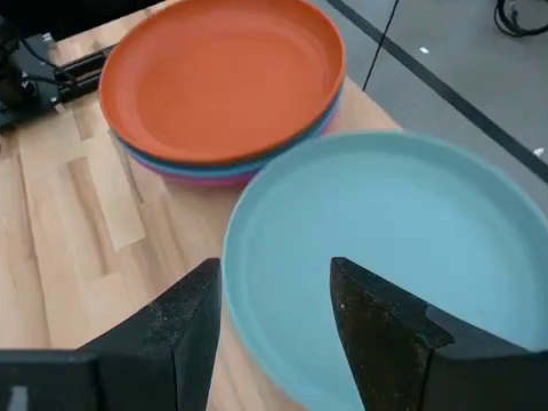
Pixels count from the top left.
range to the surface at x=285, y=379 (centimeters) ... 19.4
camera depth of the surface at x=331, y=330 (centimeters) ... 22.4
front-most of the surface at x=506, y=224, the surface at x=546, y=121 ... surface at x=506, y=224
